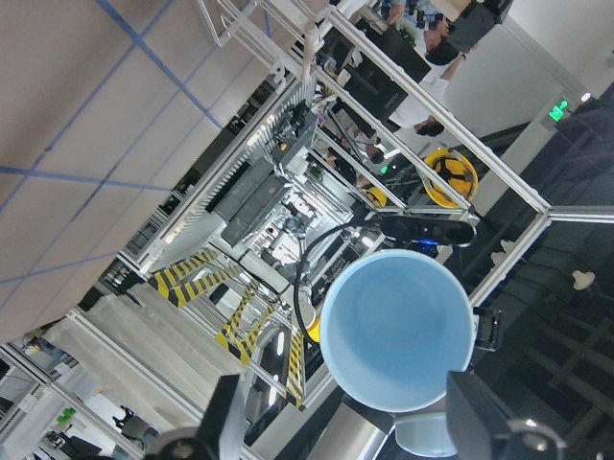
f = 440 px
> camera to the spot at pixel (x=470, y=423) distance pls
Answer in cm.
13.1 centimeters
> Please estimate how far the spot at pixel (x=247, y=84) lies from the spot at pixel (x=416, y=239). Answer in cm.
91.4 centimeters
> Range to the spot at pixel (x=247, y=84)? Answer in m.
1.202 meters
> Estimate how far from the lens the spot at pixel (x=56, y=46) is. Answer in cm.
48.5 centimeters
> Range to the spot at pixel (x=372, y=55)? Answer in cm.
127.0 centimeters
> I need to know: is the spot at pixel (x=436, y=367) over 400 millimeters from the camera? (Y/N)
N
